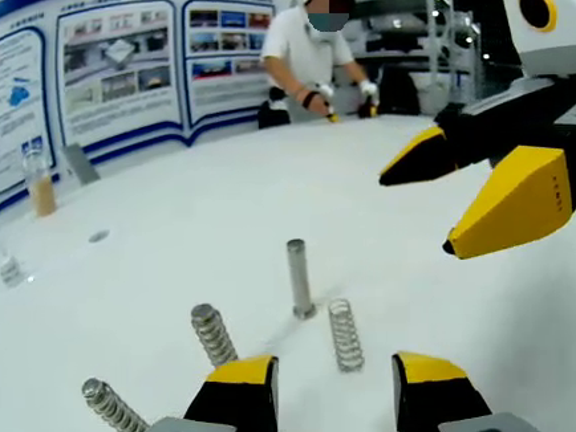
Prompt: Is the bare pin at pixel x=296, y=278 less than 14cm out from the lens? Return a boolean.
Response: false

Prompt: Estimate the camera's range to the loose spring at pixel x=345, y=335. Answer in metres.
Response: 0.160m from the camera.

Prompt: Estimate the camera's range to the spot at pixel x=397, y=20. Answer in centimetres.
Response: Maybe 266.7cm.

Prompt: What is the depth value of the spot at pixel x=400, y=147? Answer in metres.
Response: Somewhere near 0.661m.

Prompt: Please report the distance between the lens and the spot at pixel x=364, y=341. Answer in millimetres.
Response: It's roughly 163mm from the lens.

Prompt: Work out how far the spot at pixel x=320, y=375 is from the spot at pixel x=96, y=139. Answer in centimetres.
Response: Best guess: 212.3cm.

